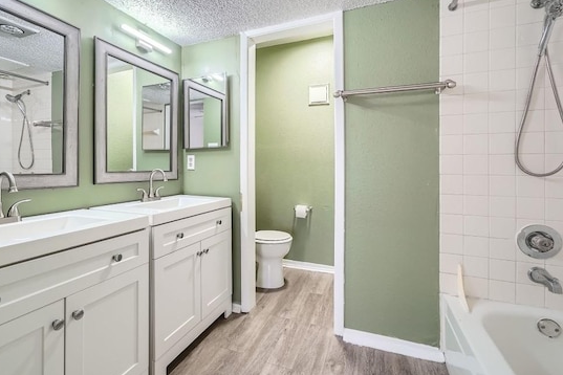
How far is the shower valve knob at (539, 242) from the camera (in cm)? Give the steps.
Edges: (526, 241), (554, 241)
Real size ≈ 14.3 cm
Size in the image = 554 - 526 = 28 px
Focal length ≈ 270 px
Depth = focal length × real size / size in the image = 270 × 14.3 / 28 = 137.9 cm
